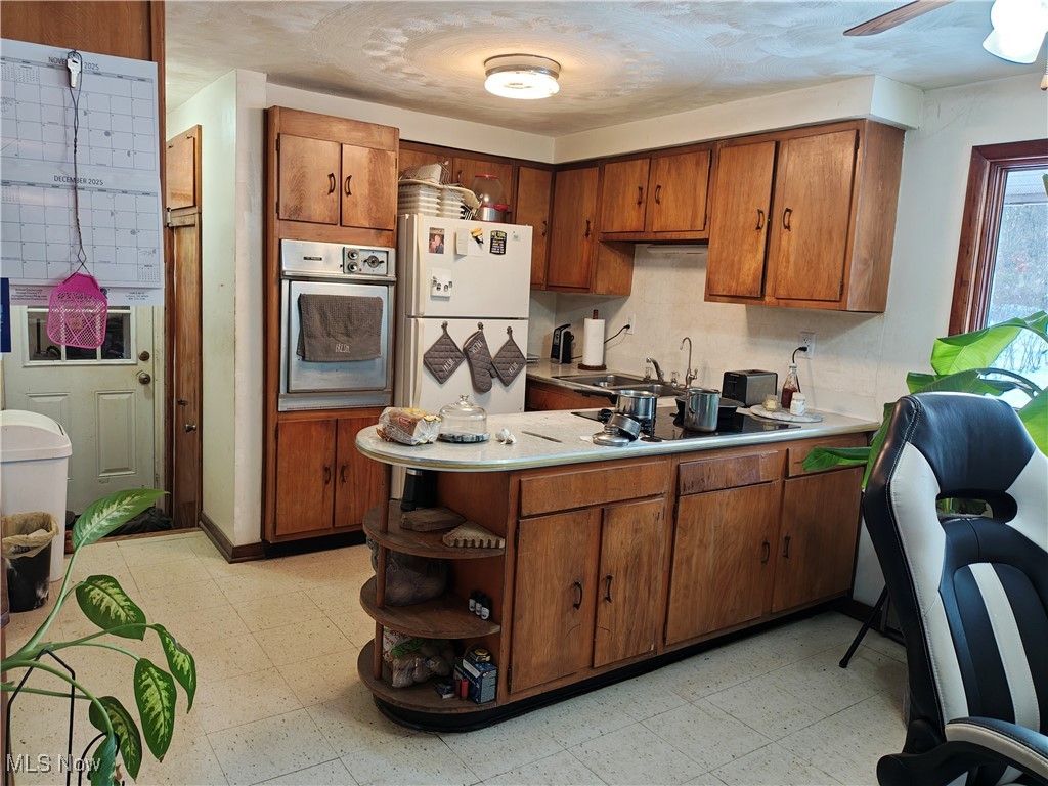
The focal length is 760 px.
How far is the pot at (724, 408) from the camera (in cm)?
321.5
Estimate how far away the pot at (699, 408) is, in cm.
286.9
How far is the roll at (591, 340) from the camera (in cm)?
473.9
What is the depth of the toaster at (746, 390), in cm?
369.3
